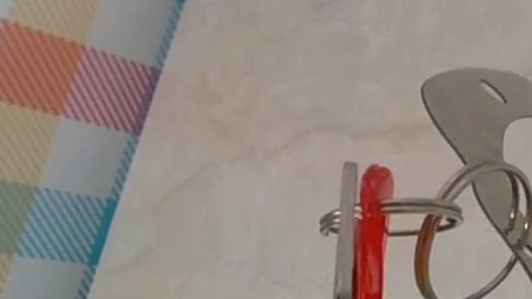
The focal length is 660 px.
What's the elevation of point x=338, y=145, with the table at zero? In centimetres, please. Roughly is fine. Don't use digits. Zero centimetres
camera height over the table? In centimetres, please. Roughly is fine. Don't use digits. Twenty-nine centimetres
